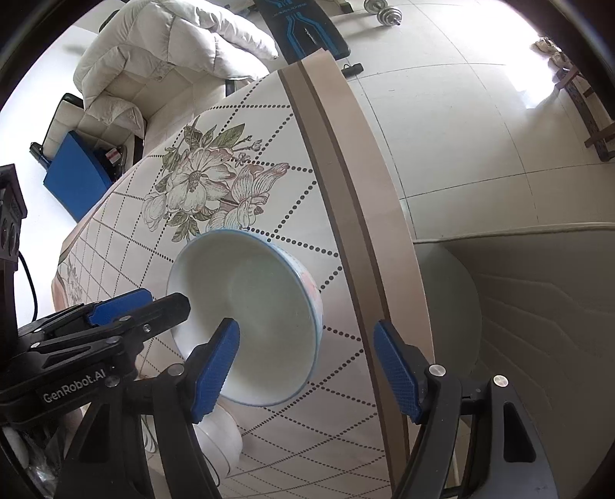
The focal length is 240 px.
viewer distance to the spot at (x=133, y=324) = 9.2 centimeters
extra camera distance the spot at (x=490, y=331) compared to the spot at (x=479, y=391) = 27.8 centimeters
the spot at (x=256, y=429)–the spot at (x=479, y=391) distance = 24.4 centimeters
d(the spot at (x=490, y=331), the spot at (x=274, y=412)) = 41.0 centimeters
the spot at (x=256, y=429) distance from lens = 21.7 centimeters
